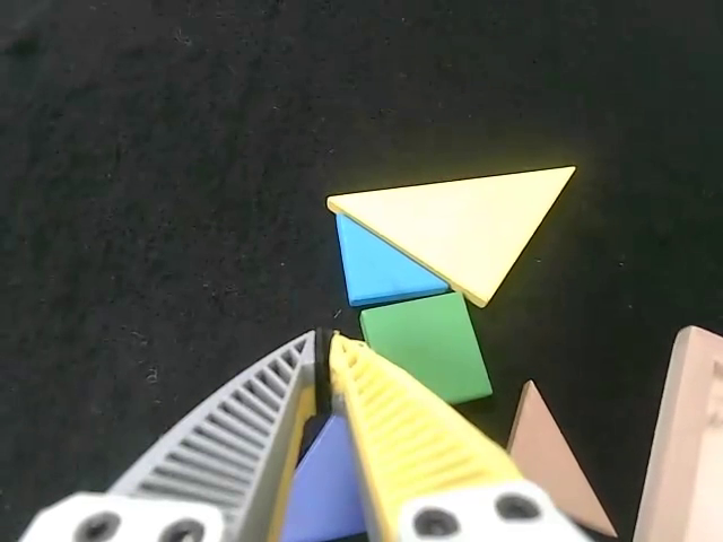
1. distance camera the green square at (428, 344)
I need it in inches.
Looks like 6.6 inches.
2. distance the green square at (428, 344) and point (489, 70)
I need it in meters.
I get 0.132 meters.
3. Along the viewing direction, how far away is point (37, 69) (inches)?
The camera is 8.6 inches from point (37, 69).
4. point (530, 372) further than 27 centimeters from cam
No.
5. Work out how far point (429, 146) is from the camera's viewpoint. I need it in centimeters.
Its depth is about 21.0 centimeters.
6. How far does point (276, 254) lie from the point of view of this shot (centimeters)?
Somewhere near 18.8 centimeters.
